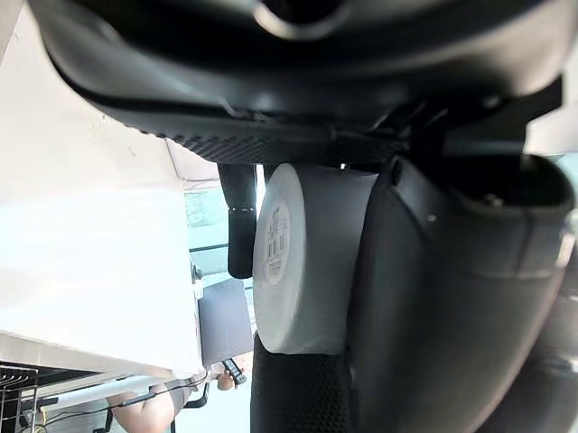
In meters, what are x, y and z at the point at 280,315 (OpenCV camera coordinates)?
(-0.006, 0.024, 0.075)

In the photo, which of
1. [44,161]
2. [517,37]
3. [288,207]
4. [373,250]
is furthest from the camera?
[44,161]

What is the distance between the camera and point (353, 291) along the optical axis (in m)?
0.069

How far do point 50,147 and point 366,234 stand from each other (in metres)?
0.271

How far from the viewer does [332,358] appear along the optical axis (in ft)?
0.263

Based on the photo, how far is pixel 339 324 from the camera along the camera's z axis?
7.1cm

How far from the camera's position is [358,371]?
0.208 feet

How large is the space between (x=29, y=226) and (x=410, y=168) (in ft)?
0.759

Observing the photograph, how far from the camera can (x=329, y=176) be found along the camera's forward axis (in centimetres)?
7.9

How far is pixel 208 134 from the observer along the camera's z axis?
6.3 cm

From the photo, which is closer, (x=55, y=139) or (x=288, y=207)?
(x=288, y=207)

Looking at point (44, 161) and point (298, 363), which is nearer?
point (298, 363)

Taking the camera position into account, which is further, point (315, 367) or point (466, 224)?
point (315, 367)

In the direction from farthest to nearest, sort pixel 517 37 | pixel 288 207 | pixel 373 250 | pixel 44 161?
pixel 44 161, pixel 288 207, pixel 373 250, pixel 517 37

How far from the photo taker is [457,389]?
0.051 meters

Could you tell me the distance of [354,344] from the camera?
0.216ft

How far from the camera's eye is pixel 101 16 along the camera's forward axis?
0.038 m

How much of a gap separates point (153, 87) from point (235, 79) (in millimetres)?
16

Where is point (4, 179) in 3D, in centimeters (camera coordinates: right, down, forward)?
(-17.5, -3.0, 15.5)

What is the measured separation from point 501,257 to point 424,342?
0.020m

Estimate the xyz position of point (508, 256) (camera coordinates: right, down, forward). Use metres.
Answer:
(0.032, 0.004, 0.042)

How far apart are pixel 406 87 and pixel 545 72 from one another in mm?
22

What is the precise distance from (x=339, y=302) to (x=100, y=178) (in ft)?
1.118
